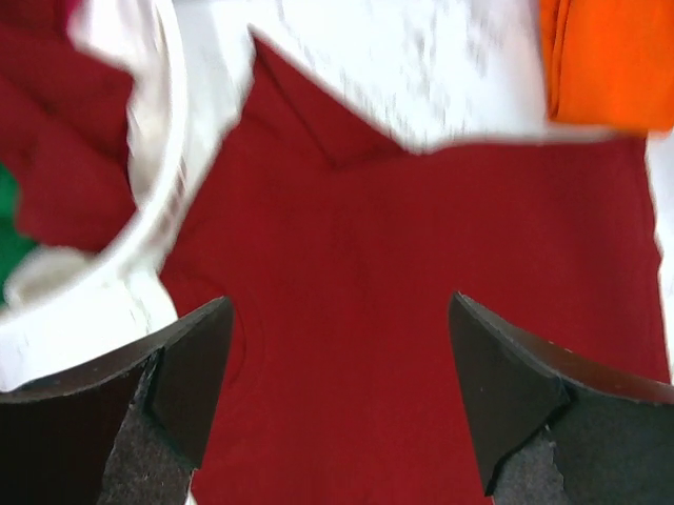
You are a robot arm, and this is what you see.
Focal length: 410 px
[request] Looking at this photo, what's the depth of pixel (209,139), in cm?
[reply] 45.8
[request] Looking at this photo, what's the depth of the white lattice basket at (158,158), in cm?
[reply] 32.0
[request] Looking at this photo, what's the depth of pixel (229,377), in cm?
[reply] 43.2
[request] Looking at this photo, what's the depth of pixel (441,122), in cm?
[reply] 51.8
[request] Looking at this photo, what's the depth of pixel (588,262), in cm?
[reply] 53.7
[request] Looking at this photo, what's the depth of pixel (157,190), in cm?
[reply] 28.5
